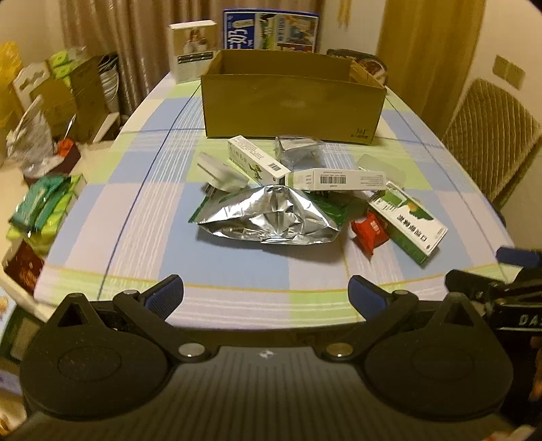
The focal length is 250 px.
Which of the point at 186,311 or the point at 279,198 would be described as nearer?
the point at 186,311

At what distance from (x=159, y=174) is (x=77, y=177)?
495 millimetres

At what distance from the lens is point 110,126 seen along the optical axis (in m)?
1.154

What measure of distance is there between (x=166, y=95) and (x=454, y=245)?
2.446 feet

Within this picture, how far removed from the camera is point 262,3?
1.049 meters

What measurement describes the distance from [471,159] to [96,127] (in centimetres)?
184.7

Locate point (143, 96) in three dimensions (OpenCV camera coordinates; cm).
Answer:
(-84.5, -78.2, 133.3)

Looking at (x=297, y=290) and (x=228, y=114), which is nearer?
(x=297, y=290)

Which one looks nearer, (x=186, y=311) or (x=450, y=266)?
(x=186, y=311)

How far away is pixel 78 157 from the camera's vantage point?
81.9cm

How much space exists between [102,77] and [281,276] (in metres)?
1.614

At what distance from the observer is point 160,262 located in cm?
27.6

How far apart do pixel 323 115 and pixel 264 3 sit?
47.93 inches

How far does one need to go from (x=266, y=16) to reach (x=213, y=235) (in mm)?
631

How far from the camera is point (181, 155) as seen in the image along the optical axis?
41.7 cm

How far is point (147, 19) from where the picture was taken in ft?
3.192

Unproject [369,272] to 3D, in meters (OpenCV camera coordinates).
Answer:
(0.118, 0.068, 0.290)

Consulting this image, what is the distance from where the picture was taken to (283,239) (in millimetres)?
279

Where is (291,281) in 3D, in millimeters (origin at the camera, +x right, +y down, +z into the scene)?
(20, 71, 276)

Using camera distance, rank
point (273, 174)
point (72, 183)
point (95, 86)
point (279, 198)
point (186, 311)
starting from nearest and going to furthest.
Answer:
point (186, 311) → point (279, 198) → point (273, 174) → point (72, 183) → point (95, 86)

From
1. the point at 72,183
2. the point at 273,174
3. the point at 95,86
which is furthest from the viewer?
the point at 95,86

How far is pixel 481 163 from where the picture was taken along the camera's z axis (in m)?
0.753

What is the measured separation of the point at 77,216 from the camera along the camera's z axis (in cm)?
30.6
